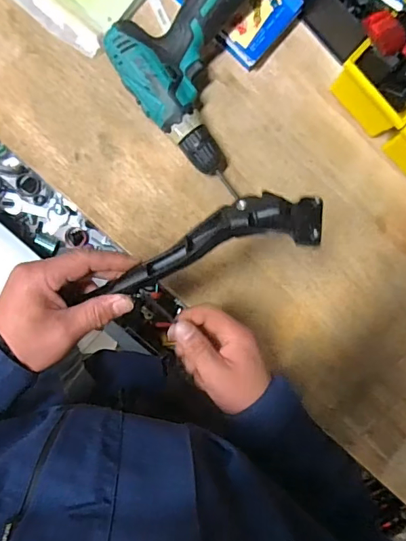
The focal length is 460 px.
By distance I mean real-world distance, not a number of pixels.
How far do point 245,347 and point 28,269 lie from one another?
21.1 cm

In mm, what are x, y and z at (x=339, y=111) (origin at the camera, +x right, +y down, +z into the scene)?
(182, -209, 649)

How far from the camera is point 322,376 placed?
0.620m

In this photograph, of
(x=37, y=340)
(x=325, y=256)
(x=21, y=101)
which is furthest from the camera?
(x=325, y=256)

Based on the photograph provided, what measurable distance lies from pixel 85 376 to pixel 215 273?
0.227 m

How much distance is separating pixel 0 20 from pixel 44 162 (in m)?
0.161

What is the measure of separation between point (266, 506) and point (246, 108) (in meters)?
0.492

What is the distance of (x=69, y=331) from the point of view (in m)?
0.389

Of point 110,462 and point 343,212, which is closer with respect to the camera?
point 110,462

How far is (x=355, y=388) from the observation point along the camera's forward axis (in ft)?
2.048

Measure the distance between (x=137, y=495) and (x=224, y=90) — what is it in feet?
1.678

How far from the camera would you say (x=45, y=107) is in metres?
0.583

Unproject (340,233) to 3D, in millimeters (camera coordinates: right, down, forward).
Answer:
(188, -48, 640)

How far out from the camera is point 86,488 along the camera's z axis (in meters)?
0.264

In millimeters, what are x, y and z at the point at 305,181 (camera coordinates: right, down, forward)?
(136, -115, 632)

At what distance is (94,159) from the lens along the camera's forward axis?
591 millimetres

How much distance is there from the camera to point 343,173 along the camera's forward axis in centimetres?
64.3

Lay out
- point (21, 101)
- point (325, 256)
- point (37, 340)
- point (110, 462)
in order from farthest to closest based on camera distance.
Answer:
point (325, 256), point (21, 101), point (37, 340), point (110, 462)

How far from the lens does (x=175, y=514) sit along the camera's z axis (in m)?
0.257

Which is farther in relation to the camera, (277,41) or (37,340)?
(277,41)

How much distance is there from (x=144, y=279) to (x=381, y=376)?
1.325 feet

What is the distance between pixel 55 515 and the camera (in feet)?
0.799

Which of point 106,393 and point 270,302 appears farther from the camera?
point 270,302
